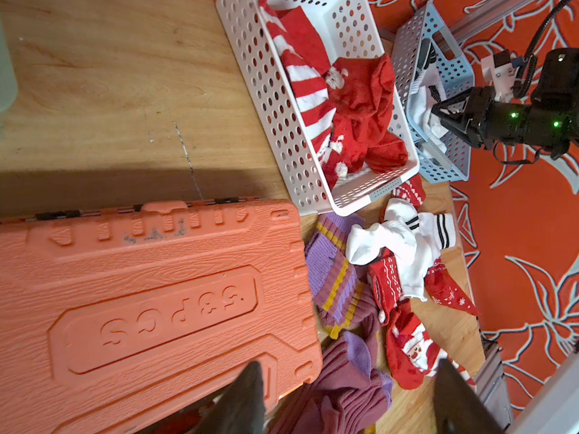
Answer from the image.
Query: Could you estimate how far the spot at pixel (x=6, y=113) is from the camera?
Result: Measured from the camera, the spot at pixel (x=6, y=113) is 275 millimeters away.
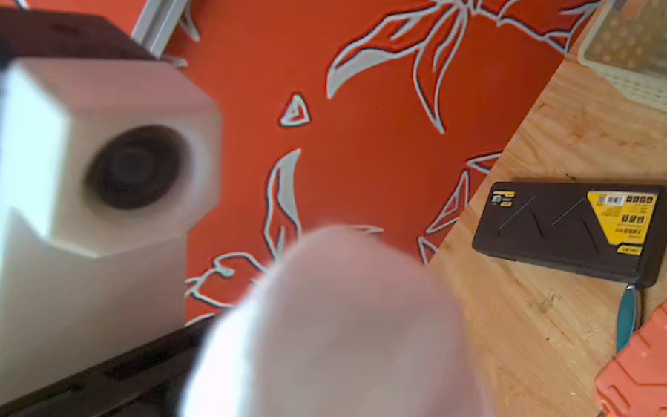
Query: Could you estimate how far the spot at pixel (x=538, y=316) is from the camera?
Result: Measured from the camera, the spot at pixel (x=538, y=316) is 506 millimeters away.
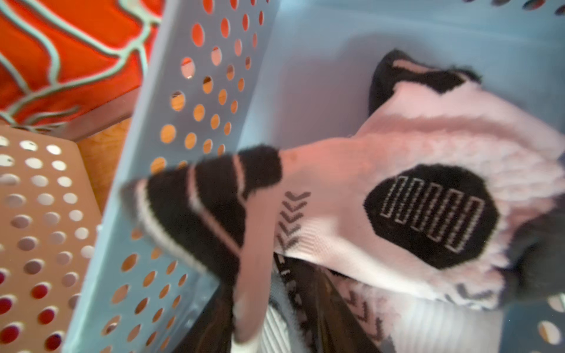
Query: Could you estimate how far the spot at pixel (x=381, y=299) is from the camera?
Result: Measured from the camera, the spot at pixel (x=381, y=299) is 113 millimeters away.
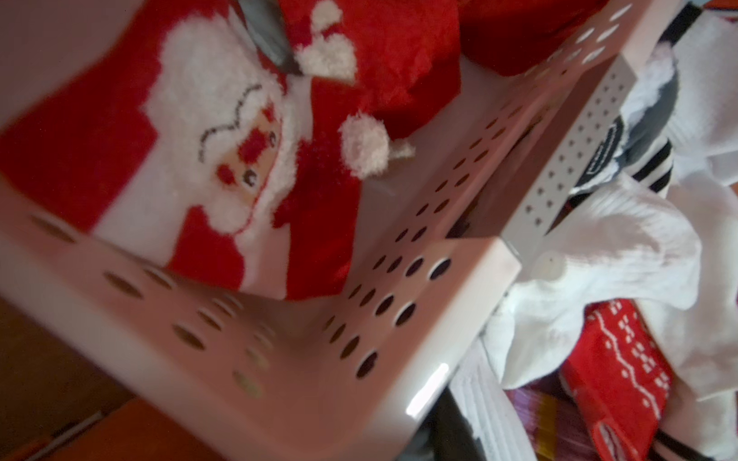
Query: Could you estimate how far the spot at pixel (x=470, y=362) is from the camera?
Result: Measured from the camera, the spot at pixel (x=470, y=362) is 127 millimeters away.
